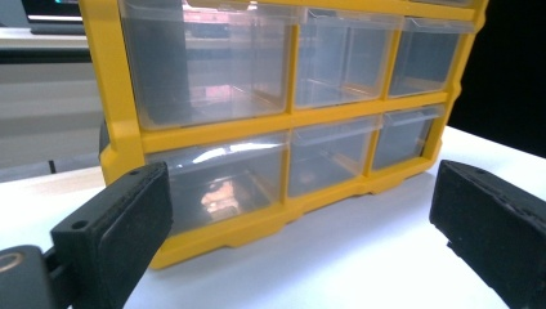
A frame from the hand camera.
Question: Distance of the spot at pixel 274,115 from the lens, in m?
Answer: approximately 0.23m

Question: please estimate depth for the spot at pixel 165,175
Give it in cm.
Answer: approximately 9cm

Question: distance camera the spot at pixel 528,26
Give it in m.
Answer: approximately 0.80m

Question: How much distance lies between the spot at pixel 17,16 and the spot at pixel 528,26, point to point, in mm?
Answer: approximately 2321mm

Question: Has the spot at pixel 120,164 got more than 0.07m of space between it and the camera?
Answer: yep

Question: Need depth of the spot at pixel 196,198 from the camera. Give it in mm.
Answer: approximately 234mm

